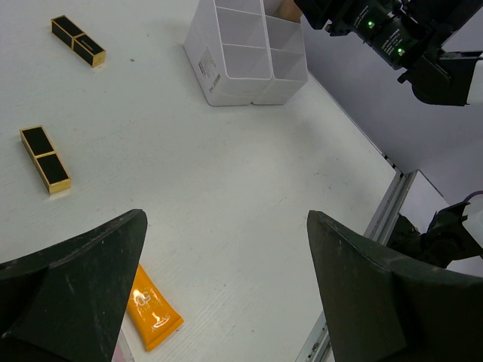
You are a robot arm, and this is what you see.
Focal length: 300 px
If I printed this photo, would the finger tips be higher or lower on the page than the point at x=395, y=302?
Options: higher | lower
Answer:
higher
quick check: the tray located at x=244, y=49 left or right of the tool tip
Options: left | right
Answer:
right
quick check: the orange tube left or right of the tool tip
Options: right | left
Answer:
left
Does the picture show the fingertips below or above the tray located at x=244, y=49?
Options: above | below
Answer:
below
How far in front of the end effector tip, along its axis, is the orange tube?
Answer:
1.1 cm
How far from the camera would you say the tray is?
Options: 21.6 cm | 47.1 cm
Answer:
47.1 cm
